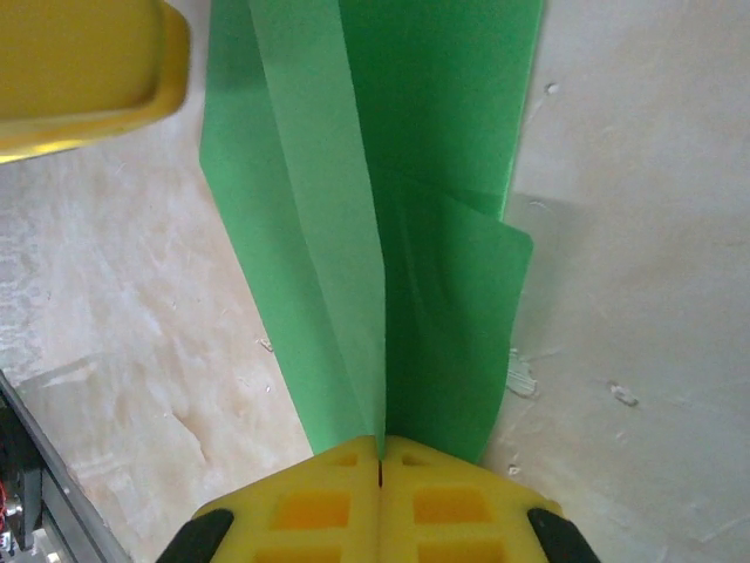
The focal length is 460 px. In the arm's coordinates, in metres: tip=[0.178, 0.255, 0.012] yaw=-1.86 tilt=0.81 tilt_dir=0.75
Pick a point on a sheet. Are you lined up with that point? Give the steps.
Sheet: at (434, 175)
Where the gripper would land if it went straight down: (391, 454)
Gap right in the image ≈ 0.011 m
Gap up in the image ≈ 0.057 m
Image right, in the arm's axes = (cos(yaw), sin(yaw)) = (cos(-1.86), sin(-1.86)) = (-0.285, -0.958)
Image up, in the arm's axes = (-sin(yaw), cos(yaw)) = (0.958, -0.285)
Move = gap right * image right + gap up * image up = 0.011 * (-0.285, -0.958) + 0.057 * (0.958, -0.285) = (0.051, -0.027) m
Target = tip + move = (0.178, 0.255) + (0.051, -0.027) = (0.229, 0.228) m
Distance to move = sqrt(0.051^2 + (-0.027)^2) = 0.058 m
Lined up (within 0.02 m)? 0.058 >= 0.02, so no
